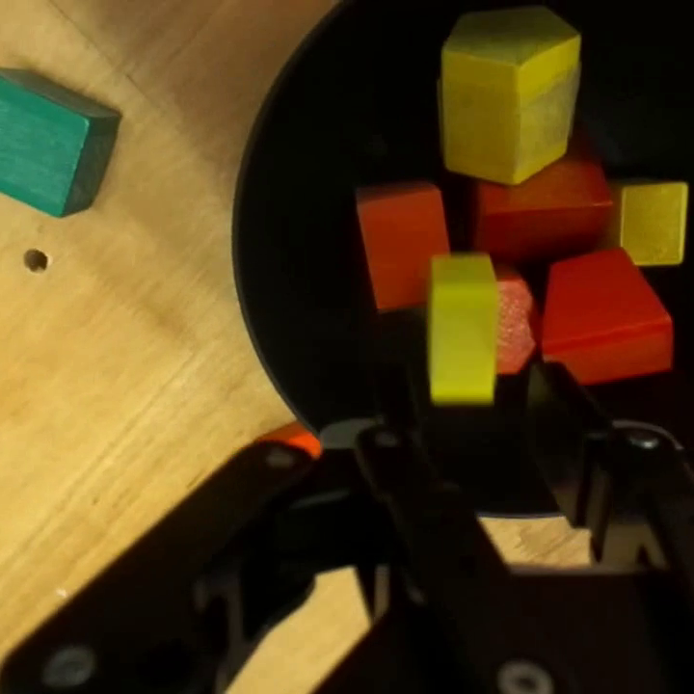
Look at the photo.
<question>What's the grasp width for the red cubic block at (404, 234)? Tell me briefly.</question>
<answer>The width across the red cubic block at (404, 234) works out to 0.027 m.</answer>
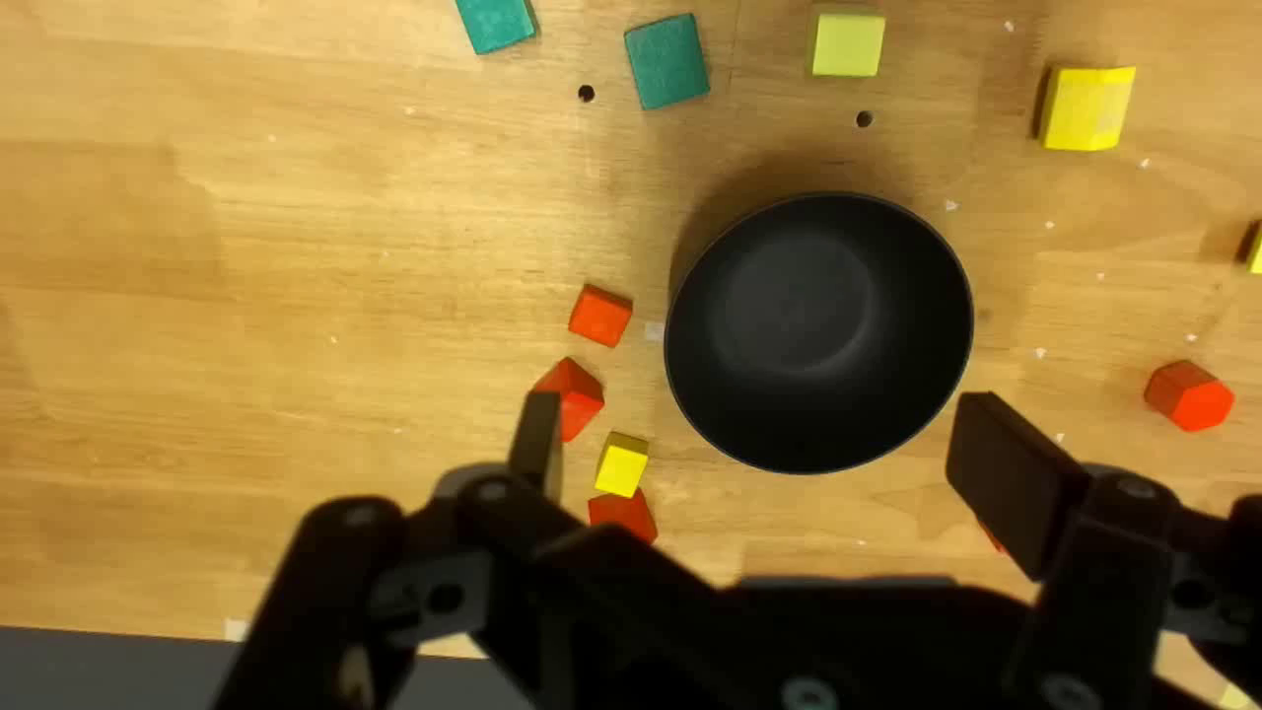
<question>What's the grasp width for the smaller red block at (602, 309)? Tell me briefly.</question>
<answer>The width across the smaller red block at (602, 309) works out to 0.033 m.</answer>
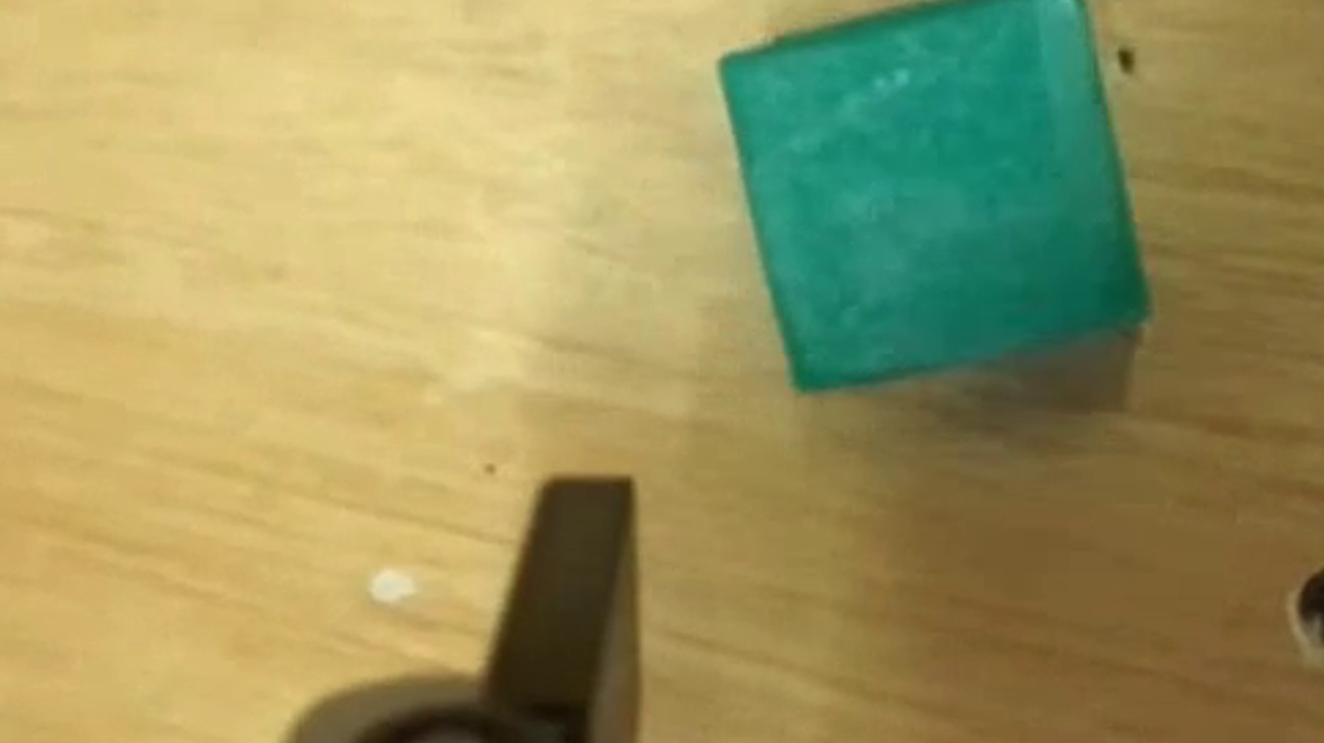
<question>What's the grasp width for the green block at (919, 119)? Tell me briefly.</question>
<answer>The width across the green block at (919, 119) works out to 0.034 m.</answer>
